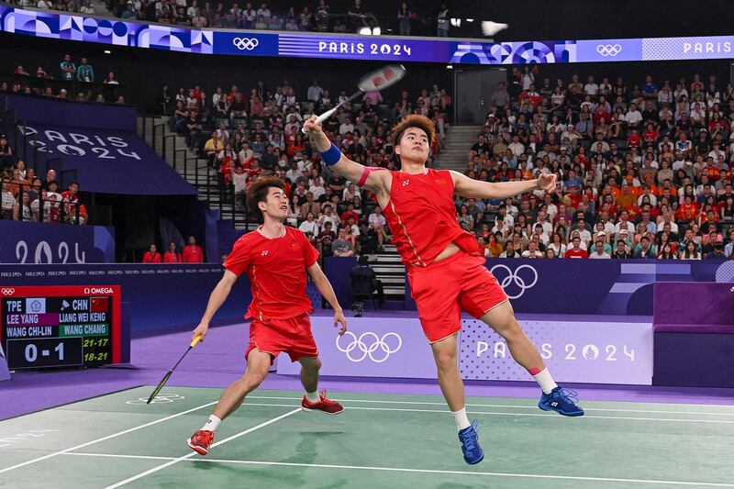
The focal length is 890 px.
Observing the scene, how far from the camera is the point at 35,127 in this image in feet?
69.8

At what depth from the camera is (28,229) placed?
1457 centimetres

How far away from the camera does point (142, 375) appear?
1089cm

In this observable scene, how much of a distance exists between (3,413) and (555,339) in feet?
19.4

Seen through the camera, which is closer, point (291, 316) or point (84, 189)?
point (291, 316)

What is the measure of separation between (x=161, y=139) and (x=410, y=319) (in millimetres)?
16808

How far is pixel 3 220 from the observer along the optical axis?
46.0ft

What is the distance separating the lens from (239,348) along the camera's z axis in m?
14.2

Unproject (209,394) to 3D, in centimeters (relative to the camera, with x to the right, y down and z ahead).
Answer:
(-165, 157, 934)

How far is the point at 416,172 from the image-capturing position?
227 inches

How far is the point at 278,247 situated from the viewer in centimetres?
683

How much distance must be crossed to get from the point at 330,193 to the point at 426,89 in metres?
9.12

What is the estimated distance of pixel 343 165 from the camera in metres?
5.52

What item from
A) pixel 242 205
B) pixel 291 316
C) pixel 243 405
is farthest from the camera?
pixel 242 205

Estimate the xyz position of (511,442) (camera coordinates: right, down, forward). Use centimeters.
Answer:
(111, 153, 685)

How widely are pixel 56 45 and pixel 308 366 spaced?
22503mm

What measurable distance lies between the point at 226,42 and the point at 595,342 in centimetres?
1995

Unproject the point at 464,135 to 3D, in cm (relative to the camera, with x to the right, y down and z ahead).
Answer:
(309, -345, 2811)

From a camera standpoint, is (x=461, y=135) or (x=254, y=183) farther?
(x=461, y=135)

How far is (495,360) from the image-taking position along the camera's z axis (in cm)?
1044

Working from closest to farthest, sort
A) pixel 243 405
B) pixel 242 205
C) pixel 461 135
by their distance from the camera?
pixel 243 405, pixel 242 205, pixel 461 135

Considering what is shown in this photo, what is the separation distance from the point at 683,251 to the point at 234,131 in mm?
13226

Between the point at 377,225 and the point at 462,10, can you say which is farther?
the point at 462,10
